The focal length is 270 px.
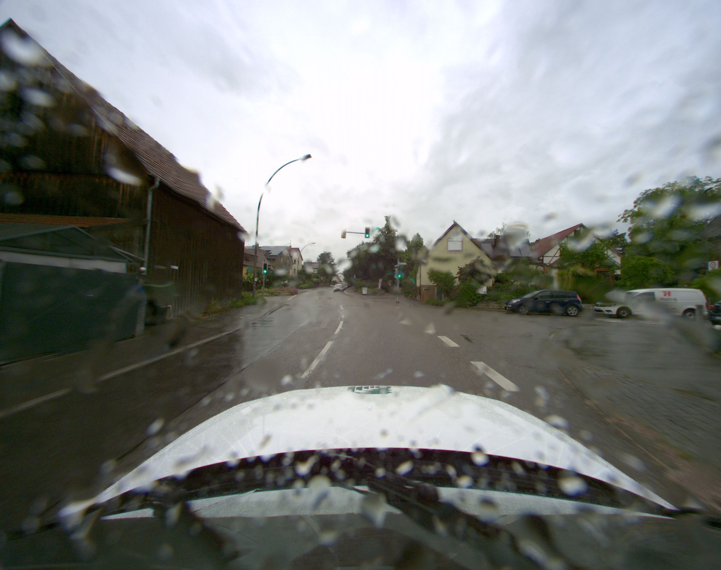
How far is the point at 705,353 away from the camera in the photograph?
5.96 meters

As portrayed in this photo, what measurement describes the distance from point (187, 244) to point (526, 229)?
7170cm

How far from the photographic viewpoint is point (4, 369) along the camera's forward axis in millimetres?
4522

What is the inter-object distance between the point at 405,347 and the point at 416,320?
17.9 ft

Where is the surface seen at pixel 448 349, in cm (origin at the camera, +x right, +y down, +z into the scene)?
(202, 158, 659)

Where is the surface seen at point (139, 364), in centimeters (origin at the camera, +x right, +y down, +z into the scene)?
(-436, 154, 521)

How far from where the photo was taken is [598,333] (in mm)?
8442

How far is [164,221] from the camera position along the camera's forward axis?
33.5 ft

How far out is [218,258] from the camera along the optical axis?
569 inches

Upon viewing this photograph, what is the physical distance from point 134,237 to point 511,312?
20.0 m

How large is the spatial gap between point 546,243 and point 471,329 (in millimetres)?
35429

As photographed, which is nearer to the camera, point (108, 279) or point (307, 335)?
point (108, 279)

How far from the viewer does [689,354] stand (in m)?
5.75

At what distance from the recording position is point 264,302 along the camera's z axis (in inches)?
733

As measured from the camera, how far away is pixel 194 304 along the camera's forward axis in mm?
12265

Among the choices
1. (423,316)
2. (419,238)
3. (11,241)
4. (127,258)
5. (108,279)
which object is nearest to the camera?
(11,241)

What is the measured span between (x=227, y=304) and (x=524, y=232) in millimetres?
66385

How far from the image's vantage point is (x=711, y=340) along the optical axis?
603cm

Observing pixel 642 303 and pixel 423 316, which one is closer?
pixel 423 316

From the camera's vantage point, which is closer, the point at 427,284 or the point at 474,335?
the point at 474,335

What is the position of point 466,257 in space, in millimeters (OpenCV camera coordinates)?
(9922, -2524, 26426)

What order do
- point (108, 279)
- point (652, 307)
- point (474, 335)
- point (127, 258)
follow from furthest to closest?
point (652, 307) → point (474, 335) → point (127, 258) → point (108, 279)

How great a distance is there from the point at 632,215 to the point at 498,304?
33962mm
